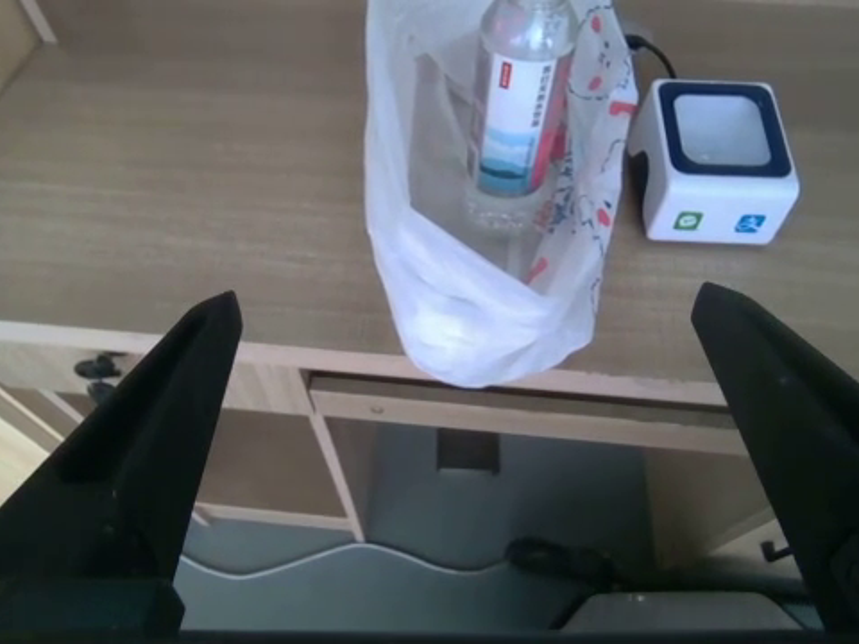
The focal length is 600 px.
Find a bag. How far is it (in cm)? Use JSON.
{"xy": [482, 215], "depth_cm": 41.7}
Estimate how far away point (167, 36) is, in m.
0.579
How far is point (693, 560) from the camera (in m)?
0.825
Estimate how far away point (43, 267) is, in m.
0.424
